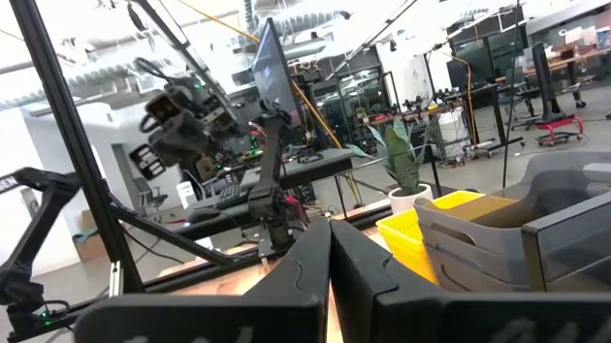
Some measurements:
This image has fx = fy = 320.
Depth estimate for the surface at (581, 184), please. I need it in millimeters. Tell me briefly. The z-distance from the camera to the surface at (581, 184) is 347 mm.
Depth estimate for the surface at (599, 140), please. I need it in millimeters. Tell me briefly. From where the picture was taken, the surface at (599, 140) is about 3517 mm away.
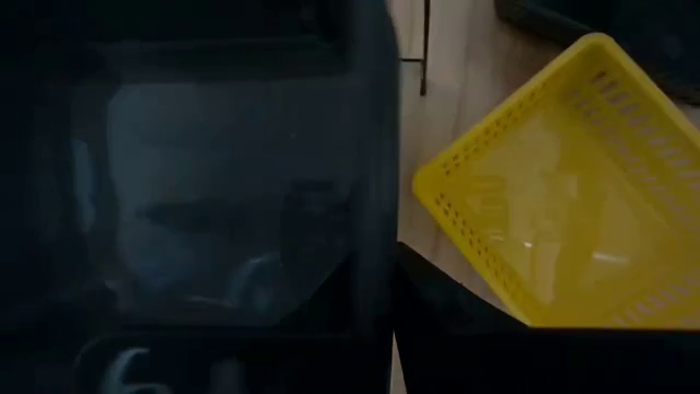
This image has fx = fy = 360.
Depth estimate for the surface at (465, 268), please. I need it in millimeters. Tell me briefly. The z-distance from the camera to the surface at (465, 268) is 234 mm.
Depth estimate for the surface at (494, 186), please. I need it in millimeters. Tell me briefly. From where the picture was taken, the surface at (494, 186) is about 226 mm away.
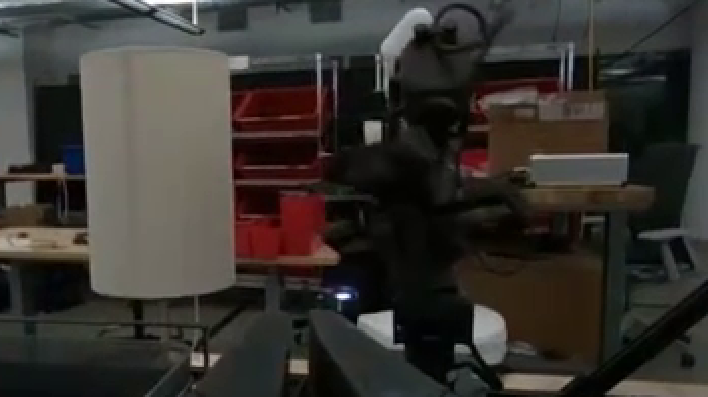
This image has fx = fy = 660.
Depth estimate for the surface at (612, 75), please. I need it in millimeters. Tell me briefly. The z-distance from the camera to the surface at (612, 75) is 4909 mm.
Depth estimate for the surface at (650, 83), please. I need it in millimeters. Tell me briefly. From where the picture was taken, the surface at (650, 83) is about 4922 mm away.
